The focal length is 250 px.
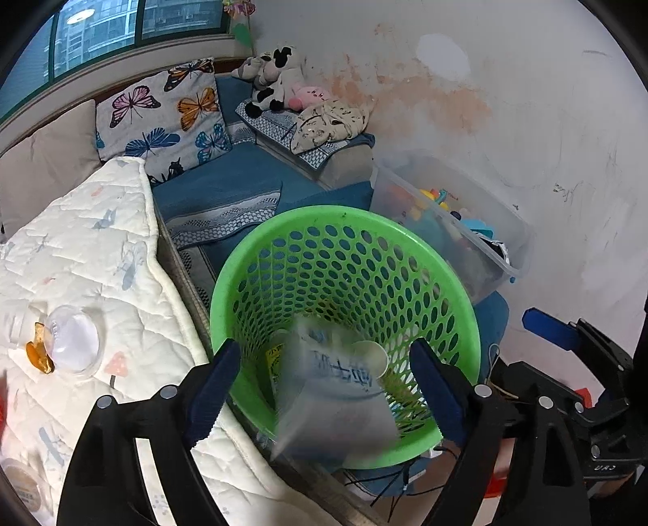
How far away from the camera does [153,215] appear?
25.0 centimetres

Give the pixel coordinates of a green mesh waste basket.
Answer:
(409,239)

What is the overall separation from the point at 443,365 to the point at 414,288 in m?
0.236

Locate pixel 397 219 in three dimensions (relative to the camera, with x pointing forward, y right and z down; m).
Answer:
(0.572, 0.180, -0.136)

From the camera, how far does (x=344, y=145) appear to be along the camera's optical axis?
0.755m

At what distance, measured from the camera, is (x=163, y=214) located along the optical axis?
0.684 meters

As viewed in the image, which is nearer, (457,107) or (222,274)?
(222,274)

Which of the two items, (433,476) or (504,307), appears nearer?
(433,476)

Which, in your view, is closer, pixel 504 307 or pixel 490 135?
pixel 490 135

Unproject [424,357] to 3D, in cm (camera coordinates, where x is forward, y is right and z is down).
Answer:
(9.6, 4.3, 3.5)

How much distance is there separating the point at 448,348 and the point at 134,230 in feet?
1.277

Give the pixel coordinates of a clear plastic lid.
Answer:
(73,344)

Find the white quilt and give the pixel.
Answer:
[81, 251]

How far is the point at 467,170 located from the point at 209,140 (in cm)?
99.3

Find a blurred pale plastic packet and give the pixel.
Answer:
[336,405]

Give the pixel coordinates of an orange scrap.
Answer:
[39, 352]

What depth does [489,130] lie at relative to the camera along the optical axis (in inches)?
19.91

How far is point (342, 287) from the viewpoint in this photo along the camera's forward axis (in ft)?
1.245

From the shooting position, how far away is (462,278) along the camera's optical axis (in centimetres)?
51.6

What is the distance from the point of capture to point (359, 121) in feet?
2.530

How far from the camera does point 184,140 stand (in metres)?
0.781

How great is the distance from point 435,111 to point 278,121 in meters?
0.622
